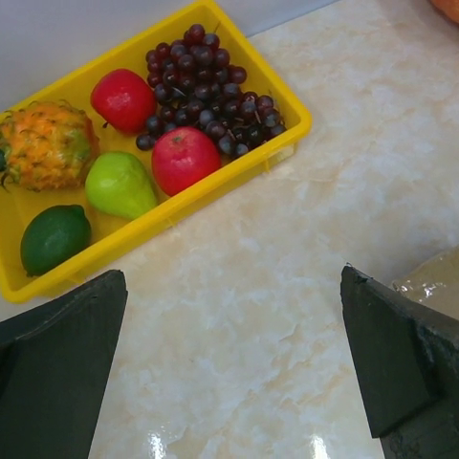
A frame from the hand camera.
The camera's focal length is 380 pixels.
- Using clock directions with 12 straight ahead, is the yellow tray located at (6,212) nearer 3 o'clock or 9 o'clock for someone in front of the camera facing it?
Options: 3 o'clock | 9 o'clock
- 3 o'clock
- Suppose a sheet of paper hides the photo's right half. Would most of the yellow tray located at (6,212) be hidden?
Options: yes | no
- no
